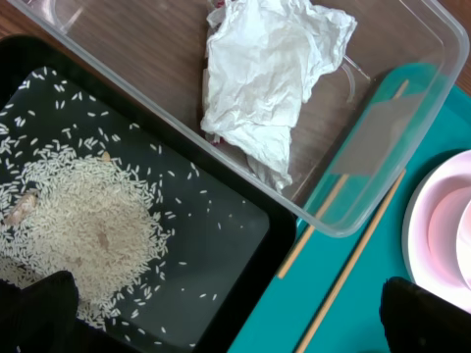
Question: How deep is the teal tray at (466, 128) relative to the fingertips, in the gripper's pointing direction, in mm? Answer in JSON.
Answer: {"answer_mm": 265}

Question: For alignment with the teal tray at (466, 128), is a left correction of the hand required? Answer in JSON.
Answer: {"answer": false}

